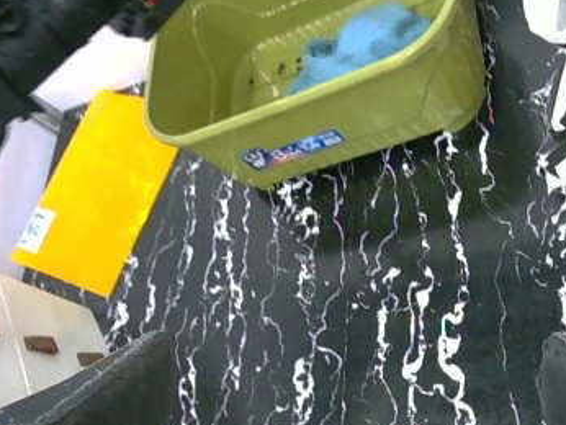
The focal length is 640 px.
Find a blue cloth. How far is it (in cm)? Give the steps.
Position in the image: (381, 31)
Edge pixels: (303, 64), (419, 16)
Size in pixels = √((419 − 303)² + (64 − 16)²) = 126 px
Physical size ≈ 14.8 cm
Depth = focal length × physical size / size in pixels = 640 × 14.8 / 126 = 75.2 cm
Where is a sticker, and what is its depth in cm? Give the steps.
Position in the image: (316, 143)
Edge pixels: (245, 162), (342, 138)
Size in pixels = √((342 − 245)² + (162 − 138)²) = 100 px
Physical size ≈ 11.7 cm
Depth = focal length × physical size / size in pixels = 640 × 11.7 / 100 = 74.9 cm
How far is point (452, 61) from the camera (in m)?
0.630
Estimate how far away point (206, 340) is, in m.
0.791
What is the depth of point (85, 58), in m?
1.014
